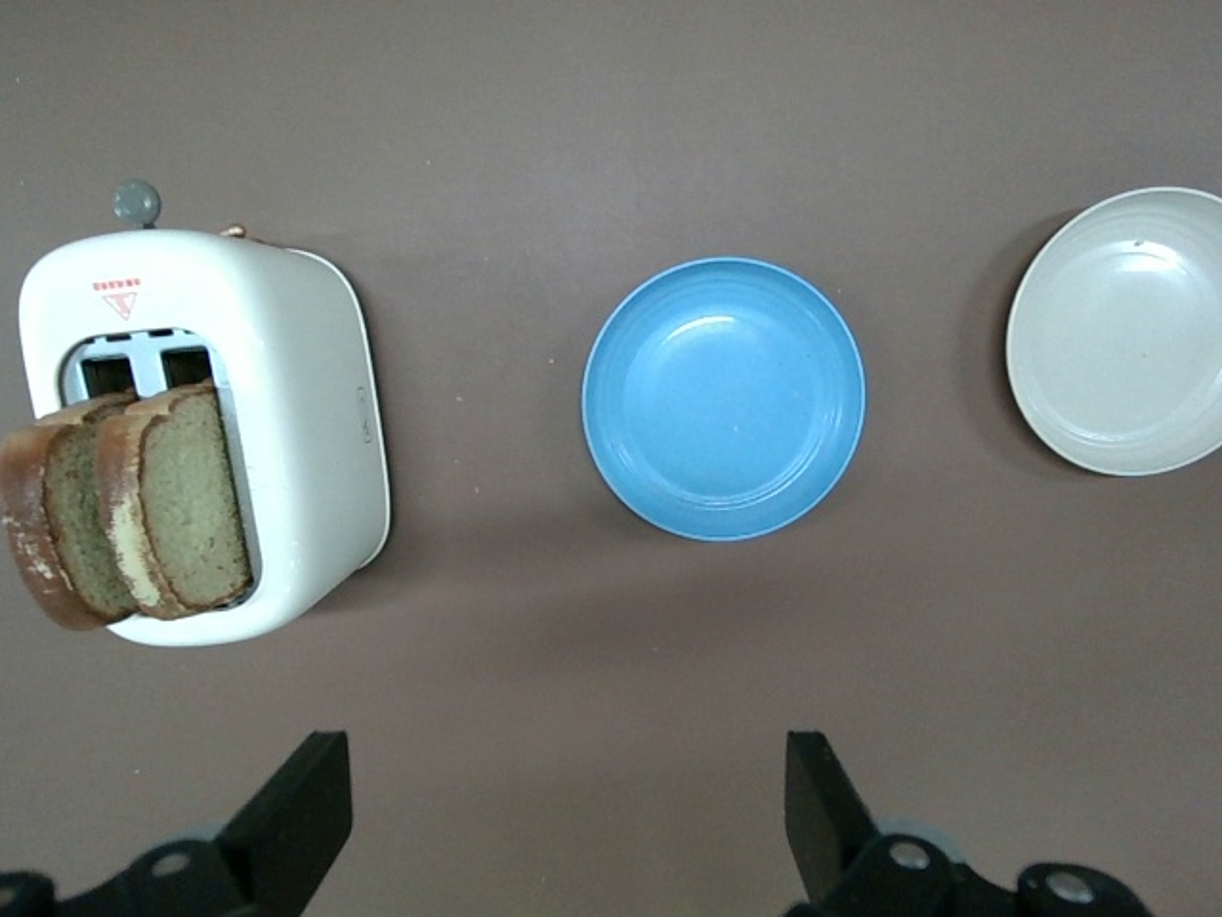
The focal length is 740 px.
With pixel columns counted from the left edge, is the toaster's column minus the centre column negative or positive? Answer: negative
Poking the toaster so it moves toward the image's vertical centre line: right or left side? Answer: left
